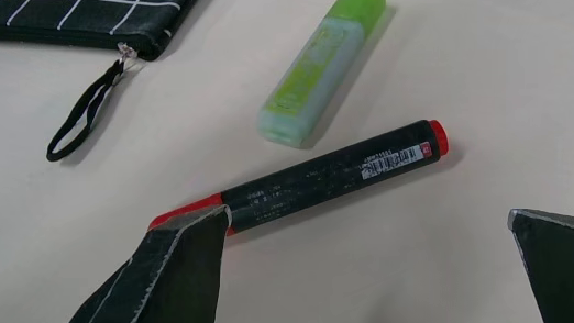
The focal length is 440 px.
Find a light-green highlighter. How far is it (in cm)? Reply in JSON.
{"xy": [290, 112], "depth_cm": 19.9}
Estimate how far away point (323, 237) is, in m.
0.180
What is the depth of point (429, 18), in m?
0.250
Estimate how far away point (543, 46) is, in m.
0.227
